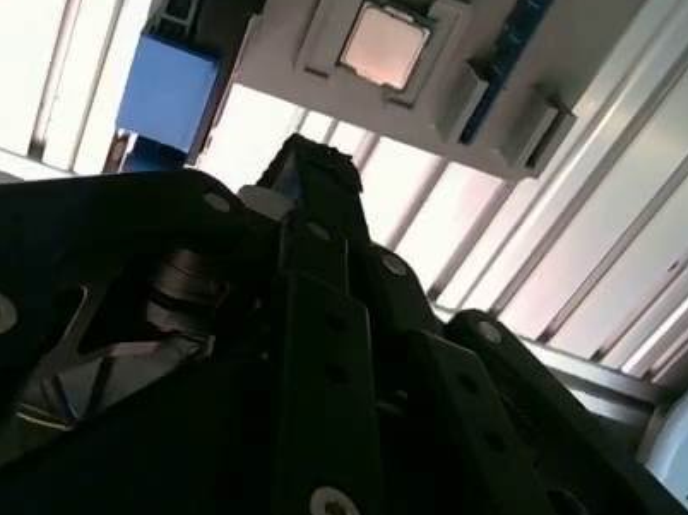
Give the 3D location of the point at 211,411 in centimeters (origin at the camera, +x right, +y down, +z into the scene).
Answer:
(-1.5, 1.8, 7.8)

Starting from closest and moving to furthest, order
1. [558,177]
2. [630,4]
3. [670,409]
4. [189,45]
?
1. [189,45]
2. [630,4]
3. [558,177]
4. [670,409]

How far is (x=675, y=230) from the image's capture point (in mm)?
398

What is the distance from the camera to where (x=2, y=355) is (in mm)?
66

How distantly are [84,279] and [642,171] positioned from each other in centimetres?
34.7

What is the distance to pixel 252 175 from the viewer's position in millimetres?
360

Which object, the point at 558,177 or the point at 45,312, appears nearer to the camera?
the point at 45,312

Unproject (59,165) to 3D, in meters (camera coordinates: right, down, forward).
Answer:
(-0.153, -0.049, 0.349)

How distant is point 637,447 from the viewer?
49.9cm

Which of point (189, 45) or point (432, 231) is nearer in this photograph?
point (189, 45)

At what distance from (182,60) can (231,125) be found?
0.18 m

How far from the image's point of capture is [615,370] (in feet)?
1.50

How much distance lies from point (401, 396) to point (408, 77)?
0.780 ft

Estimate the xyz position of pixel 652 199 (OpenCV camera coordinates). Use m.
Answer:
(0.166, -0.032, 0.386)

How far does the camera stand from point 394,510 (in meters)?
0.08

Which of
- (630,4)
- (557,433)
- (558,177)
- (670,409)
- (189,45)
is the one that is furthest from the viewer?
(670,409)

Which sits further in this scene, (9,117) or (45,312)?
(9,117)

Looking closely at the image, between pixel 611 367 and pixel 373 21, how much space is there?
11.02 inches

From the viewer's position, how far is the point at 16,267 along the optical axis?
77 mm

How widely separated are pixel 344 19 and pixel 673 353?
1.002ft

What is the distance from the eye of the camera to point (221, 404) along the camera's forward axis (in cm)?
8.0

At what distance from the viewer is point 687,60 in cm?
34.1

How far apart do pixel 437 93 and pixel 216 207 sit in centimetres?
23.8
